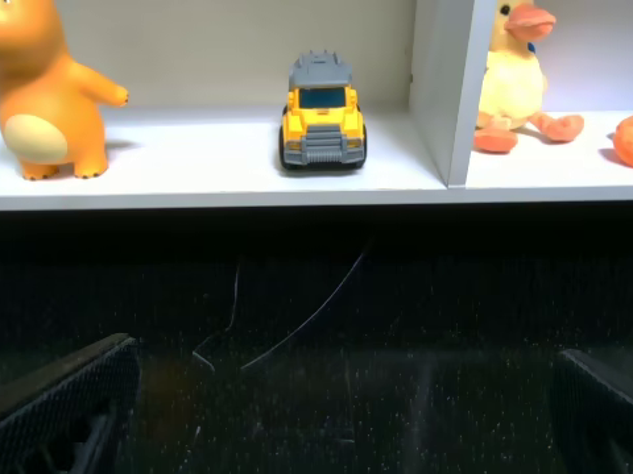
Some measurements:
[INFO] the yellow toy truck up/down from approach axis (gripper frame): up by 11 millimeters
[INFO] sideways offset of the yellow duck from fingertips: right by 134 millimeters
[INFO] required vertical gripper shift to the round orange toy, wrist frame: up by 71 millimeters
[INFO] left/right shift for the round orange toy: left by 198 millimeters
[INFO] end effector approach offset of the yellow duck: 294 millimeters
